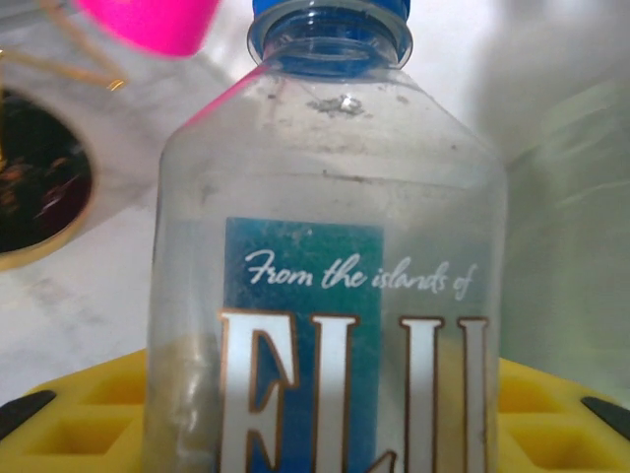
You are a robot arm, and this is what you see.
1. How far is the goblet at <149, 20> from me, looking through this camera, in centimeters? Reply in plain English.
Relative to the camera, the goblet at <149, 20> sits at a depth of 21.5 centimeters.
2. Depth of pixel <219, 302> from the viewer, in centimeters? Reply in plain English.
From the lens, pixel <219, 302> is about 5.3 centimeters away.
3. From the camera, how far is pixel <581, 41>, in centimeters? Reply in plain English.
Looking through the camera, pixel <581, 41> is about 35.2 centimeters away.
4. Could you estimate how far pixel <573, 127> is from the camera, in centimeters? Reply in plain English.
The distance from the camera to pixel <573, 127> is 27.0 centimeters.
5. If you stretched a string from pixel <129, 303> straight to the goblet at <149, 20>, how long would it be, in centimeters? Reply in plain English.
Measured in 3D, the distance from pixel <129, 303> to the goblet at <149, 20> is 19.7 centimeters.
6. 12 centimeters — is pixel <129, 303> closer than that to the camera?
no
